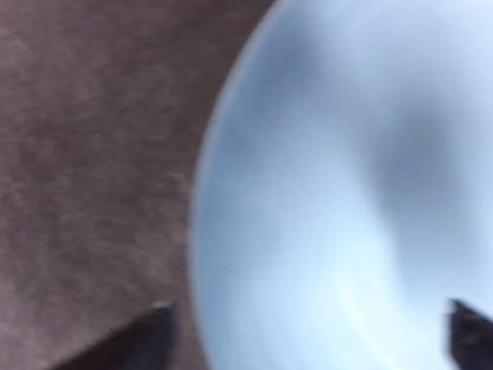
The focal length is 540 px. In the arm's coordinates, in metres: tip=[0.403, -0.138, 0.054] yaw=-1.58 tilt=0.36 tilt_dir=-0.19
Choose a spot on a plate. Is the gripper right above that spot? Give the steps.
Plate: at (449, 114)
Where the gripper would land: (303, 292)
Offset right in the picture ≈ 0.047 m
Offset up in the picture ≈ 0.057 m
Picture right, in the arm's axes = (cos(yaw), sin(yaw)) = (cos(-1.58), sin(-1.58)) = (-0.009, -1.000)
Picture up, in the arm's axes = (-sin(yaw), cos(yaw)) = (1.000, -0.009)
Move = offset right × picture right + offset up × picture up = 0.047 × (-0.009, -1.000) + 0.057 × (1.000, -0.009) = (0.057, -0.048) m
Target = tip + move = (0.403, -0.138) + (0.057, -0.048) = (0.460, -0.186) m
Distance to move = √(0.057² + (-0.048)²) = 0.075 m
Lined up (within 0.02 m)? 0.075 ≥ 0.02, so no
